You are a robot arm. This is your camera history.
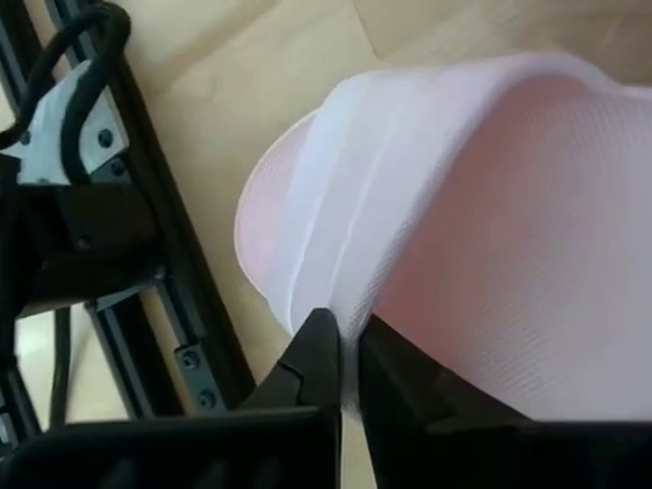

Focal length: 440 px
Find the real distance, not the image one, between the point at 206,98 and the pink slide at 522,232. 15.0 centimetres
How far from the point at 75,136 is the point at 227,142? 6.4 centimetres
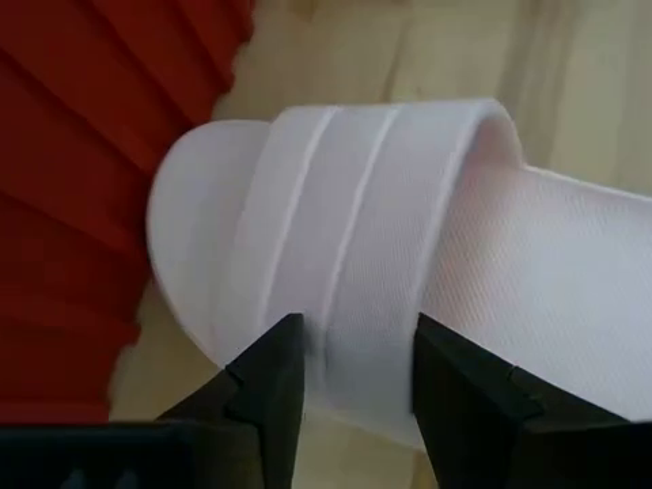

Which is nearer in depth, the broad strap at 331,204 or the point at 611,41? the broad strap at 331,204
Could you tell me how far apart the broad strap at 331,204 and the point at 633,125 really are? 14.4 centimetres
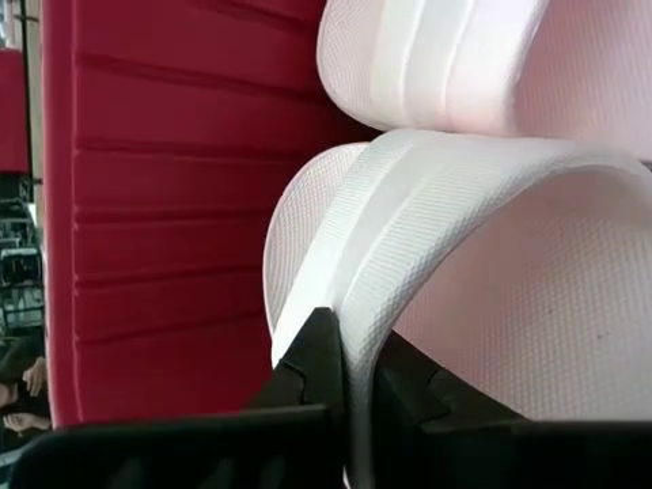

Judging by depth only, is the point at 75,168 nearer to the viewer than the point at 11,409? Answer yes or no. yes
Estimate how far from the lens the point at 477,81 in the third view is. 14.0 centimetres
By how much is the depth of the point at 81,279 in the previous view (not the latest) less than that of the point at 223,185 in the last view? 7.4 centimetres
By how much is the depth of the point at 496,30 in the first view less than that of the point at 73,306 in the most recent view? 3.6 centimetres
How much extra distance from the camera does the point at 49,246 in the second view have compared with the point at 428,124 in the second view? 2.1 centimetres
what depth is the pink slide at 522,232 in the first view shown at 14.6 centimetres
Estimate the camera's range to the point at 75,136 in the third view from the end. 17.6 centimetres
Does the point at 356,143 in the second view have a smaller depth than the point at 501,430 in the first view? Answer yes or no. no
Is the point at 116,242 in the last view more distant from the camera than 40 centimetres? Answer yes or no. no
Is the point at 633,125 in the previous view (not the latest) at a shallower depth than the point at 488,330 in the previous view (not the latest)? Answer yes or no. no
